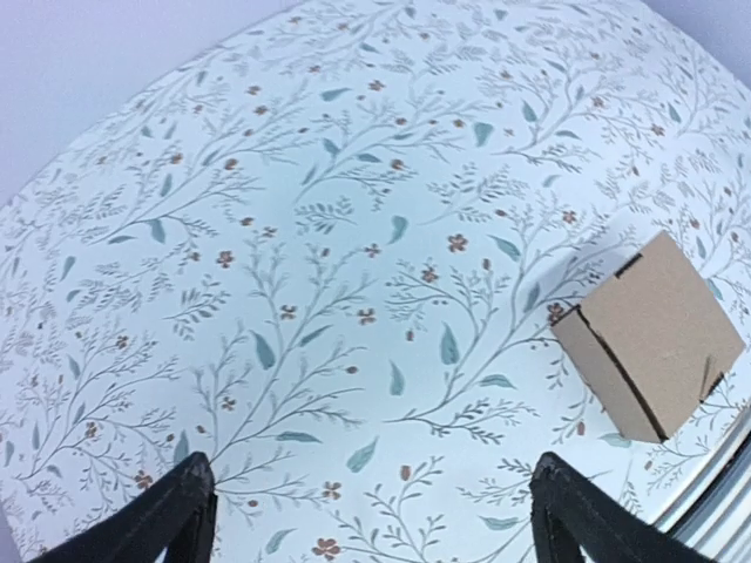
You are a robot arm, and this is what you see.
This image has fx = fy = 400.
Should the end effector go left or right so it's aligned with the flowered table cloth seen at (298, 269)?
left

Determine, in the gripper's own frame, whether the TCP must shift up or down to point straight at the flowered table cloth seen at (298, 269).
down

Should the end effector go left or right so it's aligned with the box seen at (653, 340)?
right

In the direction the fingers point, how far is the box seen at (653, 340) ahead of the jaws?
4.5 inches

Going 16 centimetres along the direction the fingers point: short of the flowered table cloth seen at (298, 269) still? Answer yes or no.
yes

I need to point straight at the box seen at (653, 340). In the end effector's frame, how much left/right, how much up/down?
right: 7.1 inches and down: 1.6 inches

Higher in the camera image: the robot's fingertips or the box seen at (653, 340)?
the box seen at (653, 340)

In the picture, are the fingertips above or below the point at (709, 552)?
above

